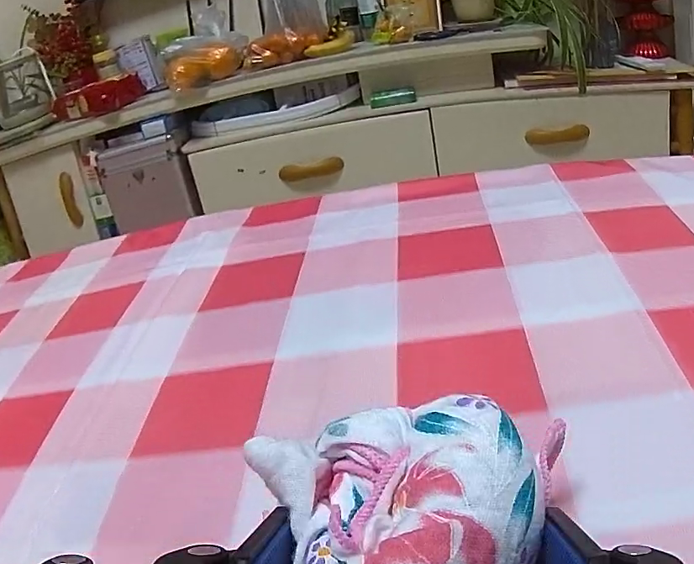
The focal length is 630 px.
A straight line from the floral drawstring pouch @ (417, 554) to the spot at pixel (230, 487) would be 0.111 meters long.
Measured from the camera, the spot at pixel (181, 3) is 1.401 meters away.
The floral drawstring pouch @ (417, 554) appears at a camera distance of 0.092 meters.
The spot at pixel (15, 237) lies at roughly 1.434 meters from the camera.
From the lens, the spot at pixel (149, 109) is about 1.246 meters away.
Looking through the camera, the spot at pixel (610, 220) is about 0.304 meters away.
For the spot at pixel (230, 487) versus the spot at pixel (119, 428), closer to the camera is the spot at pixel (230, 487).
As the crow flies, the spot at pixel (654, 535) to the spot at pixel (149, 109) is 1.293 meters.
